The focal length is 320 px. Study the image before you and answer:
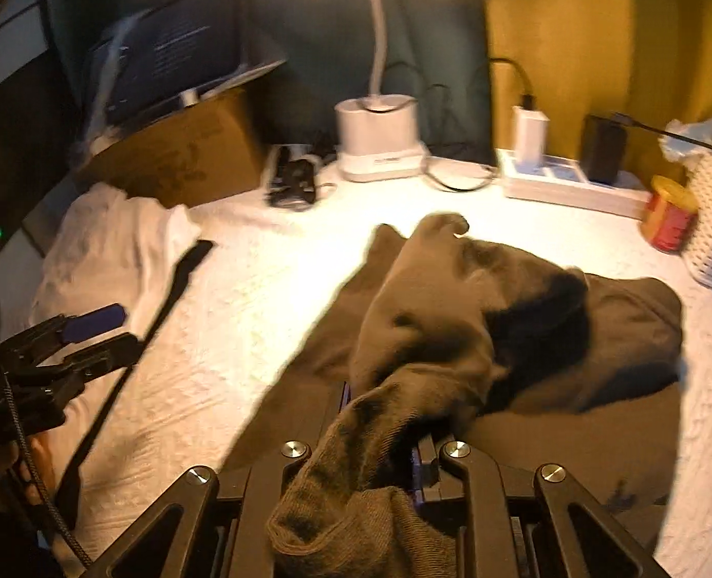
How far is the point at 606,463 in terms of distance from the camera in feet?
0.34

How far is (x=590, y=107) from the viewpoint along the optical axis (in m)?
0.22

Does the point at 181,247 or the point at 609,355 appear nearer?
the point at 609,355

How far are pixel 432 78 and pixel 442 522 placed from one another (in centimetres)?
37.9

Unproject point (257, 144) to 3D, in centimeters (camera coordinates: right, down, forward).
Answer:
(-12.5, -18.2, 35.5)

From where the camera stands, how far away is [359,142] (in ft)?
1.11

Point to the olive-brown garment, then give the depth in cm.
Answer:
[556, 330], 14.2 cm

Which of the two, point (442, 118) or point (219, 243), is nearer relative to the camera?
point (219, 243)

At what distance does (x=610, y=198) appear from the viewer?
0.777 ft

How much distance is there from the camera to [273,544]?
0.152ft

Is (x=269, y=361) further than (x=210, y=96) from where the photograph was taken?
No

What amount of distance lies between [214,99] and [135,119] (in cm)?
10.5

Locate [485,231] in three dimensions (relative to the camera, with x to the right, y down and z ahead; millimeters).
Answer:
(110, -50, 254)

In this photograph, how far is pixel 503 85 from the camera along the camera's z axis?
25.3 centimetres

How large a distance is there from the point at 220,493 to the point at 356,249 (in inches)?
8.49

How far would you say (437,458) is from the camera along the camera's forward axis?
0.07m

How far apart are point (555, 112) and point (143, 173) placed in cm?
47.0

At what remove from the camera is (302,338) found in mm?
209
